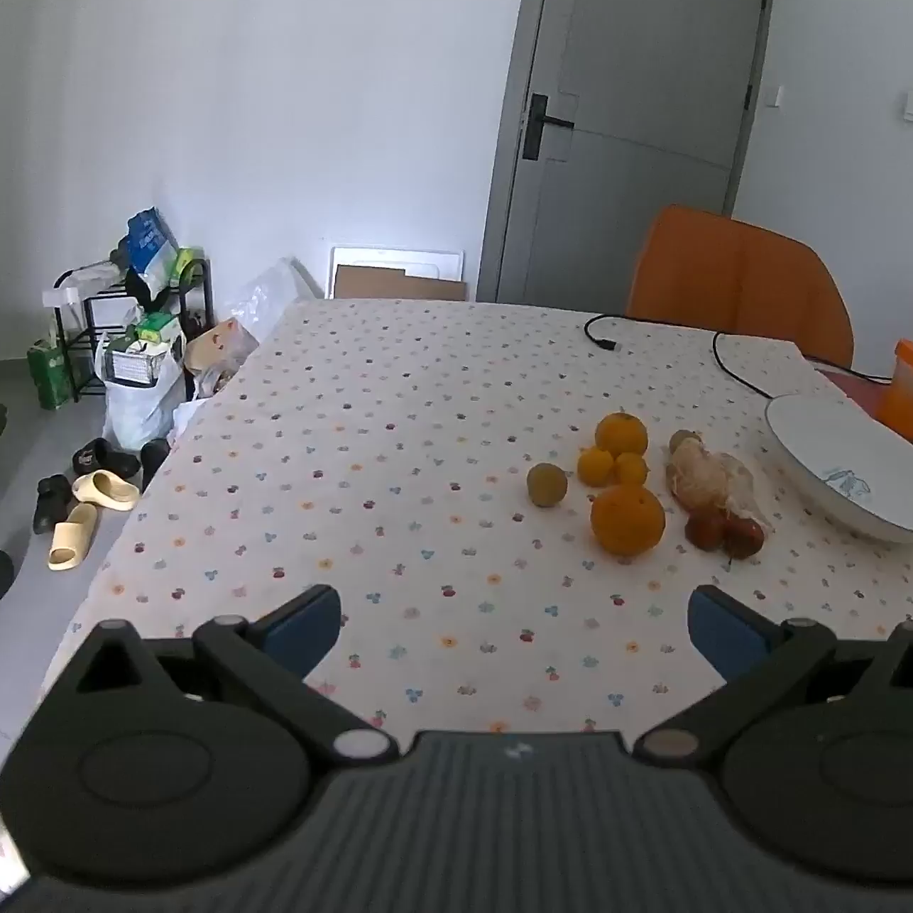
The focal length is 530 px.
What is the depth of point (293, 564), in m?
0.26
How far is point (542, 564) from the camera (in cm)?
29.2
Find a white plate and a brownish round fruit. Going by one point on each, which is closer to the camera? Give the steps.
White plate: pixel (843, 459), depth ≈ 44.2 cm
Brownish round fruit: pixel (544, 478), depth ≈ 32.8 cm
Comparison: 32.8 < 44.2
Answer: brownish round fruit
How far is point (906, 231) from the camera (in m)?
0.93
